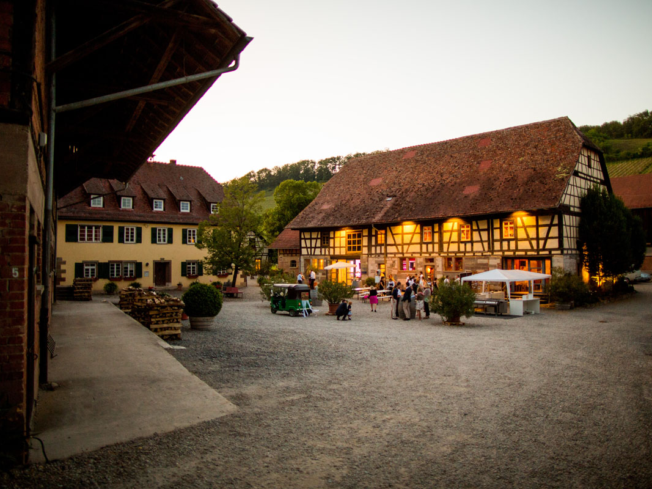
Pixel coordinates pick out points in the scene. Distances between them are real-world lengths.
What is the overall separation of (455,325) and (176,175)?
28471 mm

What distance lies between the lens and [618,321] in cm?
1539

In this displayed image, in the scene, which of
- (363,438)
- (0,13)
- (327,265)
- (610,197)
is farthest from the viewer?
(327,265)

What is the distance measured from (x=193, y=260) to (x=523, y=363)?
28705mm

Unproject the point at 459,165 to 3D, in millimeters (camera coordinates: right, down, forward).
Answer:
(8803, -5164, 28676)

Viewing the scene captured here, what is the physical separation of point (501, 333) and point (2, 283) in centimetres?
1269

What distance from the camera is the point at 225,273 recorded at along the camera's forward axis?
34635 mm

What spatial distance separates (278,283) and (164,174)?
19725 millimetres

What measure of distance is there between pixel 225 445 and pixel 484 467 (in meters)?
2.77

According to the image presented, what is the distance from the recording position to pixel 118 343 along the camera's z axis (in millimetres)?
9539

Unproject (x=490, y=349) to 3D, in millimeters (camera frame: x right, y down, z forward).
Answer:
(4065, 2580, 10721)

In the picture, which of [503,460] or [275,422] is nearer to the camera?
[503,460]

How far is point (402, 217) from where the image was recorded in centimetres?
2788

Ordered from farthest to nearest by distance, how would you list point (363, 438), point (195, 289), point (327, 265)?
point (327, 265) > point (195, 289) > point (363, 438)

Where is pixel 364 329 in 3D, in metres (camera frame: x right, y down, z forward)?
(1.24, 2.73, 14.07)

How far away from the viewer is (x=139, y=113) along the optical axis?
327 inches

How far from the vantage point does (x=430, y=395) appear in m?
6.92

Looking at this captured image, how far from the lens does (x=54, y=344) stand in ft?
29.3

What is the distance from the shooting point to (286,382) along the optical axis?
7.61 m

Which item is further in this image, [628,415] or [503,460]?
[628,415]

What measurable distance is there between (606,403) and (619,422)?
86 cm

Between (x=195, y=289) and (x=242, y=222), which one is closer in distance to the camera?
(x=195, y=289)

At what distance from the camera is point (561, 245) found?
21855 millimetres
